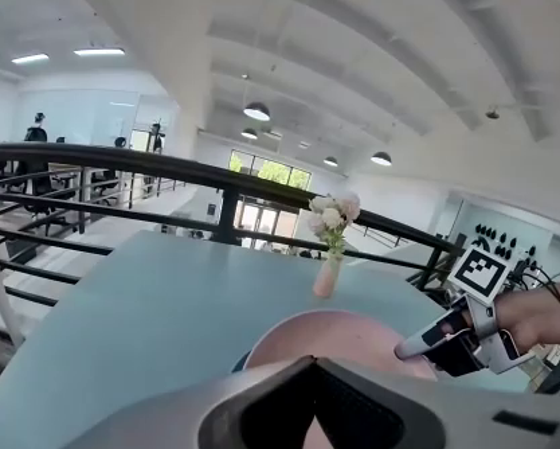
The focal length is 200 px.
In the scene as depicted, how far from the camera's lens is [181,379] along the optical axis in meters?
0.214

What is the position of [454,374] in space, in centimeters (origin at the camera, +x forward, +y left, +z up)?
(17.1, -24.3, -20.5)

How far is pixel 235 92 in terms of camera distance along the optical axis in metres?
5.500

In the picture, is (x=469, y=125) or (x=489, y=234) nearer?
(x=469, y=125)

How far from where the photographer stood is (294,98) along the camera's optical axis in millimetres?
4930

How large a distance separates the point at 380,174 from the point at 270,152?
3.596 metres

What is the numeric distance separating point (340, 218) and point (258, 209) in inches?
306.94

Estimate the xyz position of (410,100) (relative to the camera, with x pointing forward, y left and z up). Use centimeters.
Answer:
(370.1, -275.0, 289.7)

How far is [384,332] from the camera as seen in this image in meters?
0.240

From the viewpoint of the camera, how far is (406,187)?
5088 millimetres

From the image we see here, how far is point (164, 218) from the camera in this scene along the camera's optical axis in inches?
31.12

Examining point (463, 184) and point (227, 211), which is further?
point (463, 184)

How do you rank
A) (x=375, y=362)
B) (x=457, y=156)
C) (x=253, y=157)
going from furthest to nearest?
(x=253, y=157), (x=457, y=156), (x=375, y=362)

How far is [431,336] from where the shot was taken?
0.620 feet

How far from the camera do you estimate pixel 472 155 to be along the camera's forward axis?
10.884ft

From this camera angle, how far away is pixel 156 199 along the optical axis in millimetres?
4213

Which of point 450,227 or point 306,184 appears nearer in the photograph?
point 450,227

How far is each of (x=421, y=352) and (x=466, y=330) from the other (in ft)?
0.221

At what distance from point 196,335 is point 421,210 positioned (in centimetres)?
570.8

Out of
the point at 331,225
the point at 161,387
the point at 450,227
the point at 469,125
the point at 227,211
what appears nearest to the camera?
the point at 161,387

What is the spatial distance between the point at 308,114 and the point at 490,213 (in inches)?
236.44

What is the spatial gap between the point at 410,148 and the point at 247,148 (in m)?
4.950

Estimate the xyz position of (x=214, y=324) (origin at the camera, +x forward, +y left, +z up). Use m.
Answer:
(0.339, 0.125, -0.179)
